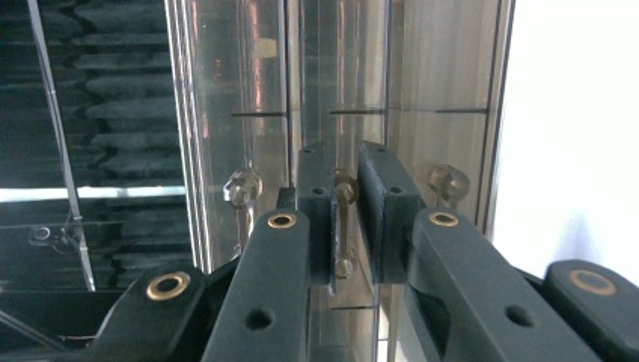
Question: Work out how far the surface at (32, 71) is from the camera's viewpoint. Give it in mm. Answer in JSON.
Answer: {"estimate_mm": 1630}

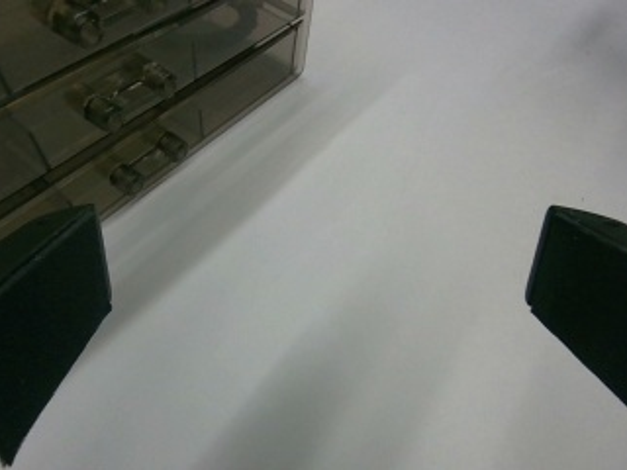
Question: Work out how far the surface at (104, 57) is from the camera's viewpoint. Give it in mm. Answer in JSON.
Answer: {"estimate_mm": 137}

